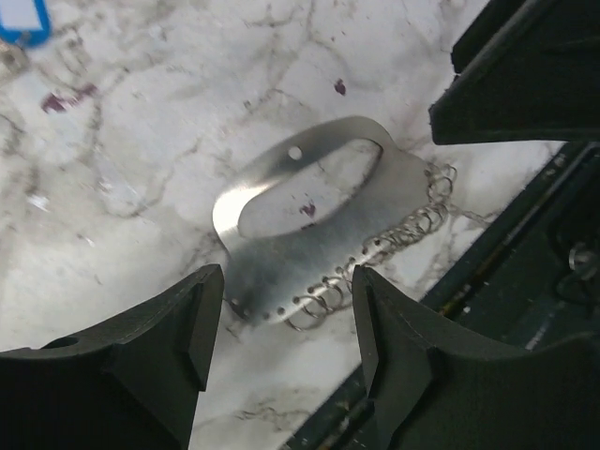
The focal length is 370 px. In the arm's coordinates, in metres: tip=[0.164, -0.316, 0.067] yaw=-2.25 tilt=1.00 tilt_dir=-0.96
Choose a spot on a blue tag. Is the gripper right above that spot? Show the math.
Blue tag: at (23, 18)
Going straight down, the gripper lands at: (250, 270)
Gap right in the image ≈ -0.107 m
Gap up in the image ≈ 0.114 m
Image right, in the arm's axes = (cos(yaw), sin(yaw)) = (cos(-2.25), sin(-2.25)) = (-0.628, -0.778)
Image up, in the arm's axes = (-sin(yaw), cos(yaw)) = (0.778, -0.628)
Move = gap right × image right + gap up × image up = -0.107 × (-0.628, -0.778) + 0.114 × (0.778, -0.628) = (0.156, 0.012) m
Target = tip + move = (0.164, -0.316) + (0.156, 0.012) = (0.320, -0.304) m
Distance to move = √(0.156² + 0.012²) = 0.156 m
Lined up (within 0.02 m)? 0.156 ≥ 0.02, so no
